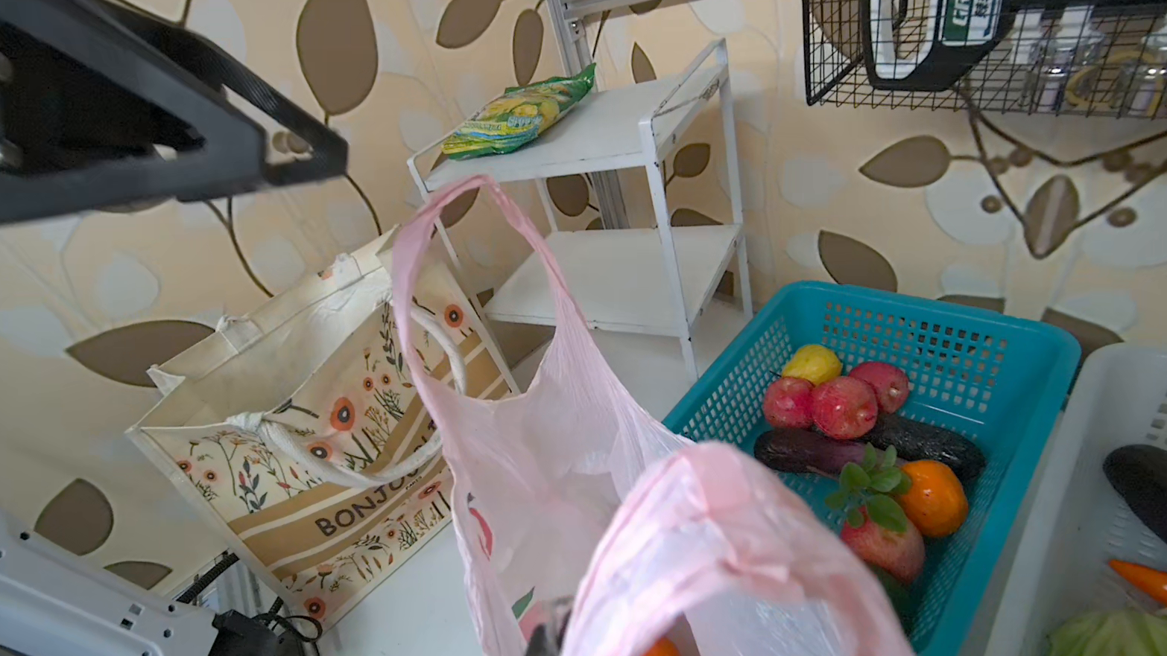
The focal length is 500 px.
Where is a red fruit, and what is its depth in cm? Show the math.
Position in the image: (842, 400)
Edges: (845, 376), (845, 438)
Apparent span = 438 - 376 = 62 px
Actual span: about 5.8 cm
Distance = focal length * actual span / apparent span = 500 * 5.8 / 62 = 46.8 cm
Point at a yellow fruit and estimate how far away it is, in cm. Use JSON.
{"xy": [812, 363], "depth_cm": 56.5}
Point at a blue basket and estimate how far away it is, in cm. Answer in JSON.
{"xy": [991, 366], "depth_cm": 48.3}
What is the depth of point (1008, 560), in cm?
37.5
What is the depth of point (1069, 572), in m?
0.378
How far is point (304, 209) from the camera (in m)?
0.644
